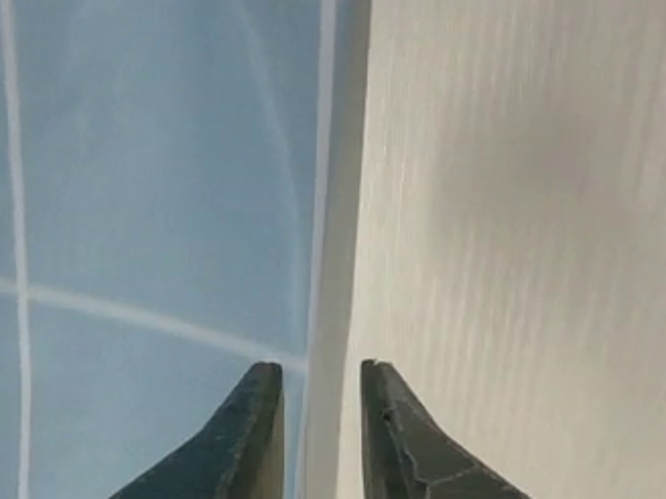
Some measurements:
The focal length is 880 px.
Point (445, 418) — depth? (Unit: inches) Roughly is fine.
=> Close to 8 in.
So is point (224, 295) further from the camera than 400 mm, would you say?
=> no
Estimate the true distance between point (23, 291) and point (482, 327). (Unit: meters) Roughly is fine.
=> Close to 0.12 m.
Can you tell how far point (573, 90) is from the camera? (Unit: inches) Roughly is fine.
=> I'd say 7 in.
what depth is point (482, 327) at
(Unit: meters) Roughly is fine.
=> Approximately 0.20 m.
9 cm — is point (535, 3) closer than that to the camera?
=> no
